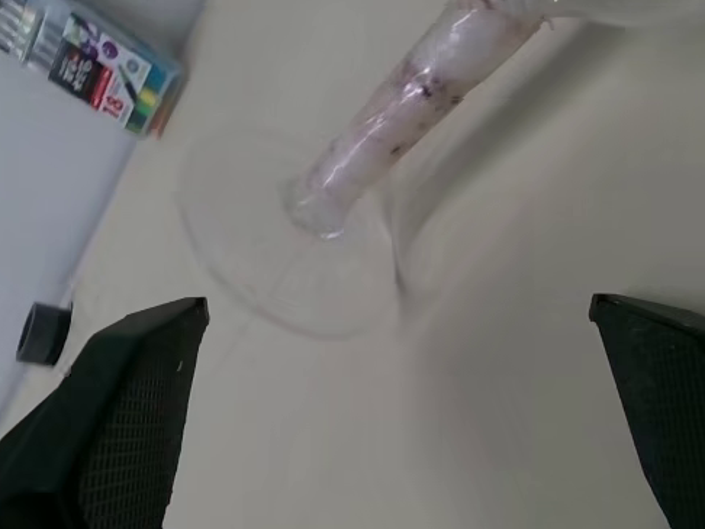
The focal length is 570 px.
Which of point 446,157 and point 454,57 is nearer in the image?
point 454,57

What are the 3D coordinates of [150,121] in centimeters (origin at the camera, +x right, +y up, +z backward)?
(-17.6, 12.5, -49.3)

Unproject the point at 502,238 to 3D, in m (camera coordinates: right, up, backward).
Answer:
(0.036, 0.006, -0.139)

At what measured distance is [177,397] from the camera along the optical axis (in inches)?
3.35

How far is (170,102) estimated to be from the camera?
0.50m

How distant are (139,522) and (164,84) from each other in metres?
0.46

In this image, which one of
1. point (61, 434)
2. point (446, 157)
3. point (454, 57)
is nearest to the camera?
point (61, 434)

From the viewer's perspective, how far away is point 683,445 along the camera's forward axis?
7.6 centimetres

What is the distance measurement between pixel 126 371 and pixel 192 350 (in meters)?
0.03

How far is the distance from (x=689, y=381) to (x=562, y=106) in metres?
0.08

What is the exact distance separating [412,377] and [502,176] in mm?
57

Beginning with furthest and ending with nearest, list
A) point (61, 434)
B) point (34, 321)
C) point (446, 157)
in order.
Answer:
point (34, 321), point (446, 157), point (61, 434)

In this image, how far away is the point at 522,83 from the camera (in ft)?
0.48

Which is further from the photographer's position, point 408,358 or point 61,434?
point 408,358

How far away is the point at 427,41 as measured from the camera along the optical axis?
12.1cm

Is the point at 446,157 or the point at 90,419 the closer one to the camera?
the point at 90,419

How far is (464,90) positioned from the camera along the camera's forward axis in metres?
0.12

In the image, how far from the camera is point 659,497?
0.266ft

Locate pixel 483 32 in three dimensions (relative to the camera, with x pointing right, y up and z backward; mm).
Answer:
(26, 46, -112)

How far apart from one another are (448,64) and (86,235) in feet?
2.08

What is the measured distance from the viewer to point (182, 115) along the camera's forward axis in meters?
0.47

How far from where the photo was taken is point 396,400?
6.07 inches

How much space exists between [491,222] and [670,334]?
68 mm
